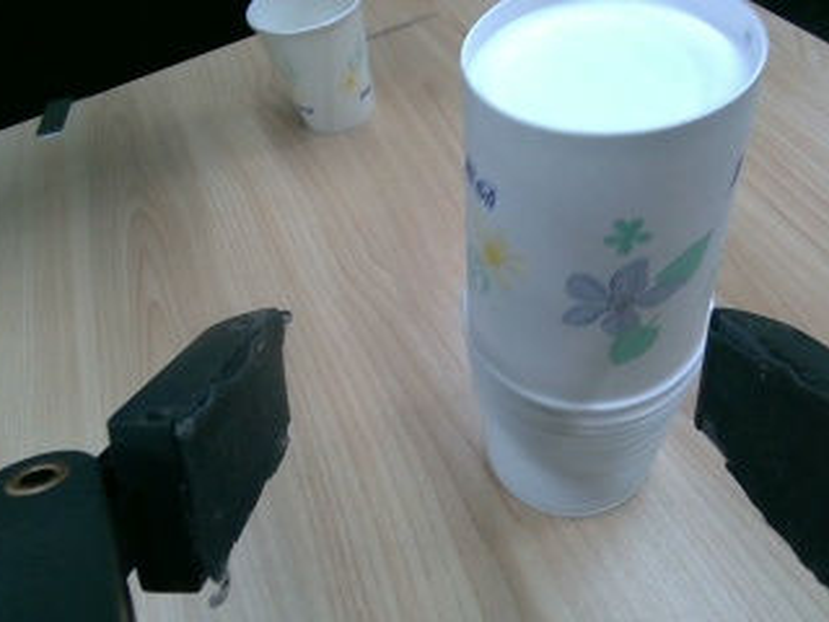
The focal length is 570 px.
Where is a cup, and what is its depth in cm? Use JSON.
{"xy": [309, 32], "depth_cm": 33.0}
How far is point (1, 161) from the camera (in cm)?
43.2
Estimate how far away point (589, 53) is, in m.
0.110
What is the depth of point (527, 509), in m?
0.236
